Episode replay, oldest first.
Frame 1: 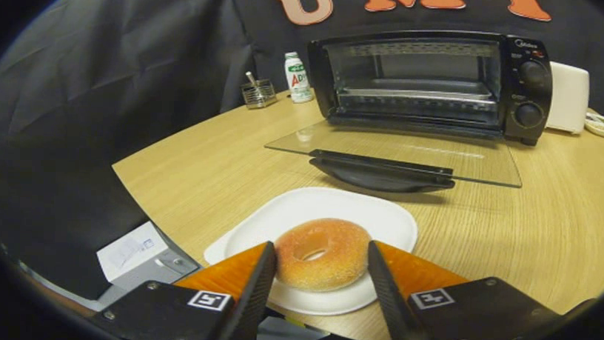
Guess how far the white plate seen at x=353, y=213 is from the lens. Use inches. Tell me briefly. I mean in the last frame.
Its depth is about 8.5 inches.

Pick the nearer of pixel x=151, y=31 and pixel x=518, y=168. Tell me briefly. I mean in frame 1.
It's pixel x=518, y=168.

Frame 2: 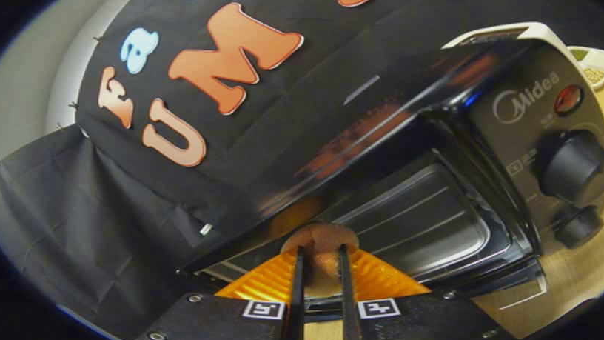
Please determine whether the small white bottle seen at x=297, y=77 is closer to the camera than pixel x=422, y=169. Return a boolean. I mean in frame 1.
false

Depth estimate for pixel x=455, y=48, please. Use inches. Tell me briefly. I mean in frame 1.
Roughly 9.6 inches from the viewpoint.

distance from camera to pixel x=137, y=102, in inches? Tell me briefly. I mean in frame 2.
31.0 inches or so.

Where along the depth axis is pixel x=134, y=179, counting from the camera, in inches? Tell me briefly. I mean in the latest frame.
41.9 inches from the camera.

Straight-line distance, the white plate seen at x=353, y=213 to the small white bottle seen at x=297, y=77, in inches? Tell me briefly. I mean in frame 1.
23.7 inches or so.

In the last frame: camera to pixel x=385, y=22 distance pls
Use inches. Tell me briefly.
That's 19.2 inches.

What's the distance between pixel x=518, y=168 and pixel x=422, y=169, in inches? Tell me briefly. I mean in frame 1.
Roughly 6.3 inches in a straight line.

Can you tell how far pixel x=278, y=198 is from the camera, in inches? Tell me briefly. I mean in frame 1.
Around 9.7 inches.

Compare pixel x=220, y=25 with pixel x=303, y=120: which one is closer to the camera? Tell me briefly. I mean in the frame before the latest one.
Going with pixel x=303, y=120.

